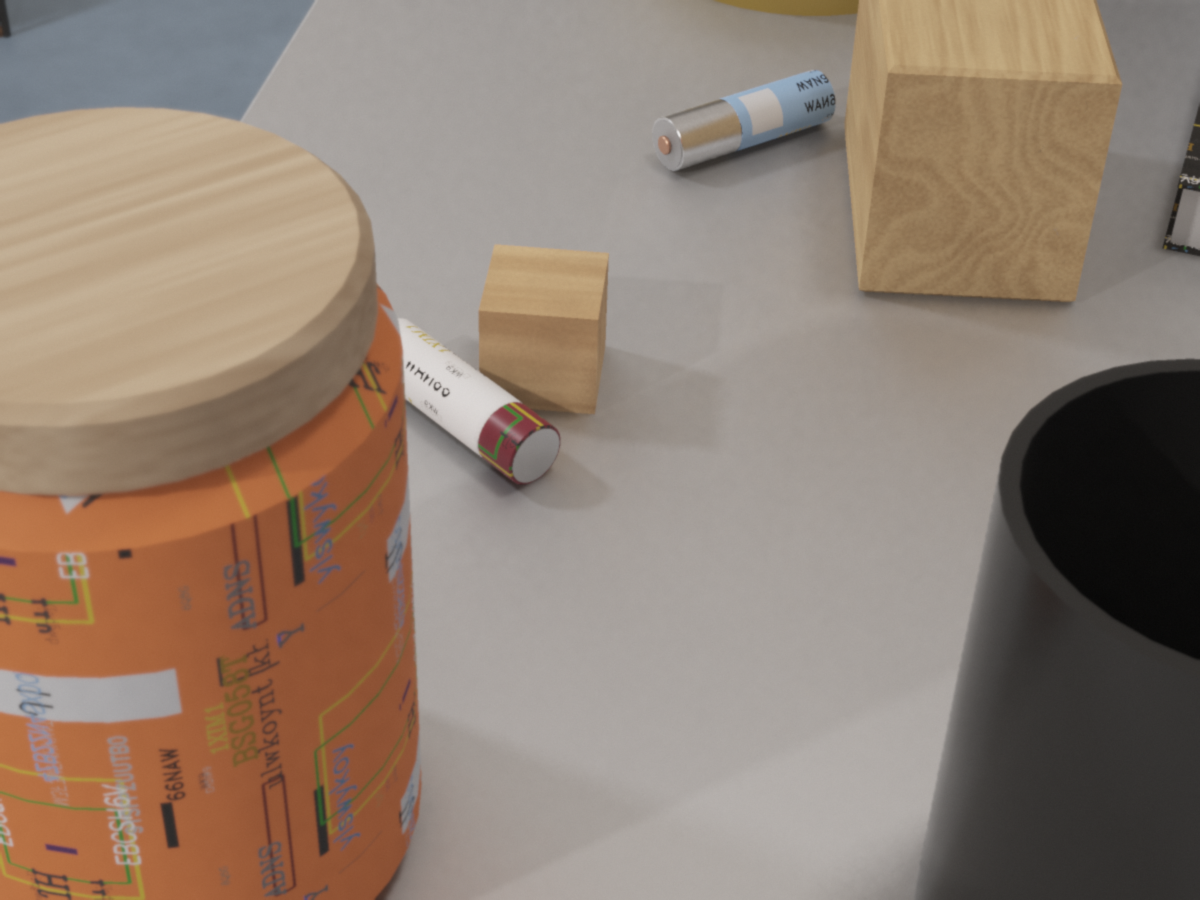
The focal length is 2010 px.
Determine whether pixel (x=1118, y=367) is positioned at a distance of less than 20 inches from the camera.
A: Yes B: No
A

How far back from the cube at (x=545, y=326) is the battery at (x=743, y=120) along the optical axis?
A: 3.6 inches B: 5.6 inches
A

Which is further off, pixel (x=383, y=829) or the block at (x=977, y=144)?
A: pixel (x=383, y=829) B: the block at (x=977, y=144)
B

